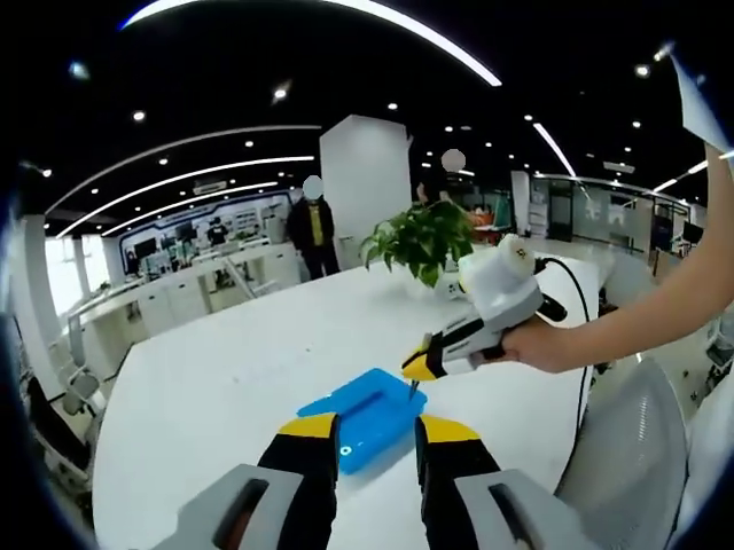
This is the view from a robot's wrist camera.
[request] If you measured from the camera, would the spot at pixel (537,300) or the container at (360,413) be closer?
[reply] The spot at pixel (537,300)
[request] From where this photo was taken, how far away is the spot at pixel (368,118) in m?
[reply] Around 2.77 metres
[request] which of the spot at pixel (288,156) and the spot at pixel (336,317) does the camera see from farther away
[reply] The spot at pixel (288,156)
